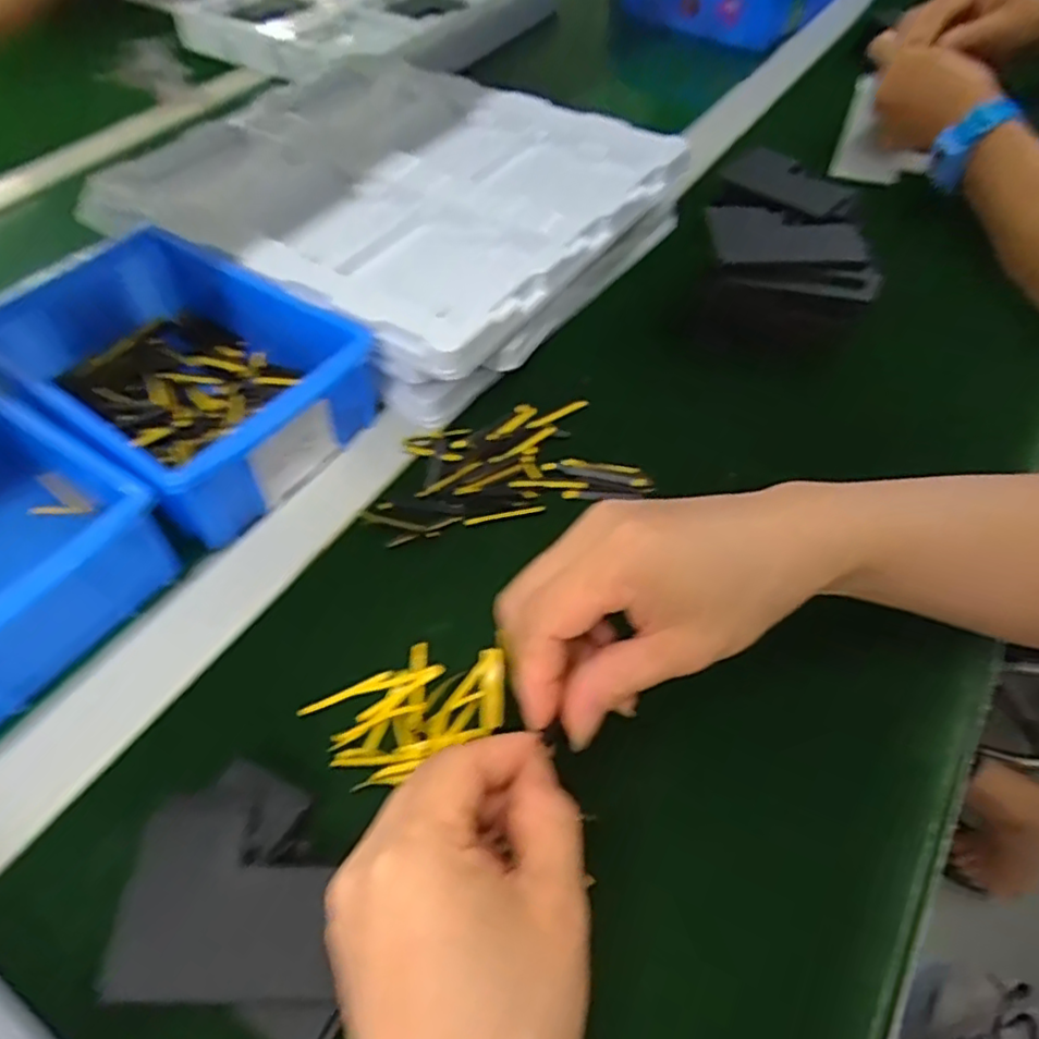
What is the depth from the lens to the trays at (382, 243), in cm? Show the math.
Edges: (89, 177), (468, 405)
True span across the view ≈ 32.9 cm
Apparent span = sqrt((468 - 89)^2 + (405 - 177)^2) = 442 px
Focal length ≈ 720 px
Distance from the camera = focal length * true span / apparent span = 720 * 32.9 / 442 = 53.6 cm
